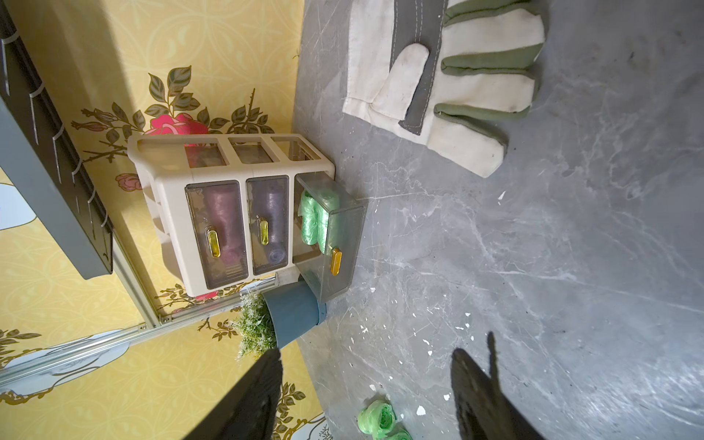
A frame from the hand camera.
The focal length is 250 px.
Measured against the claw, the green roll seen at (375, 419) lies right.
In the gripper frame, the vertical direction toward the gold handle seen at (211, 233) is down.
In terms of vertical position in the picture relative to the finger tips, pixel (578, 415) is further down.
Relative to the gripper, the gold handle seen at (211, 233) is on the left.
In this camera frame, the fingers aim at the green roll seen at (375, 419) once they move down.
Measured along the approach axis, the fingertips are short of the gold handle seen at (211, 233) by 9.8 in.
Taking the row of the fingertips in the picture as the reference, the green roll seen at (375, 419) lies below it.
